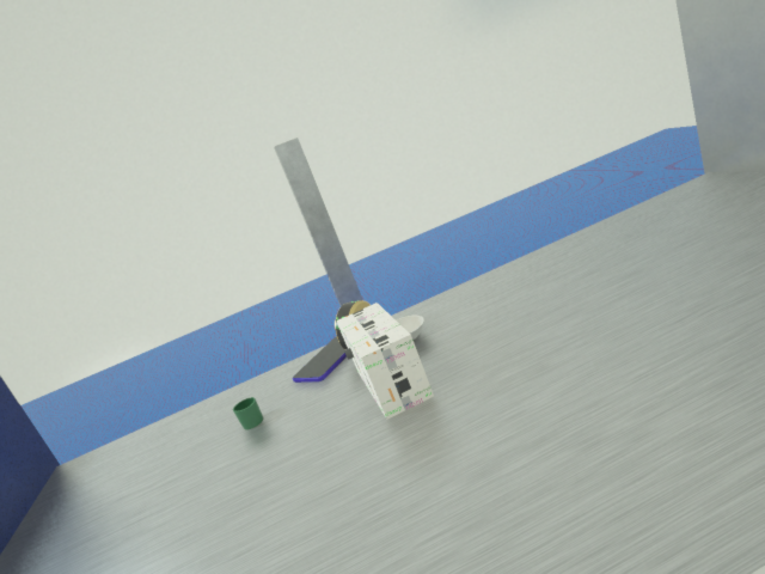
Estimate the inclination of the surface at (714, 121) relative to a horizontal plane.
~90°
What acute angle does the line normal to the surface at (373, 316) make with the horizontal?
~90°
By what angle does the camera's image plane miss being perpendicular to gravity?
~73°
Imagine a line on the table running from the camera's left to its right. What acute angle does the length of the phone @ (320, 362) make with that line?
~60°
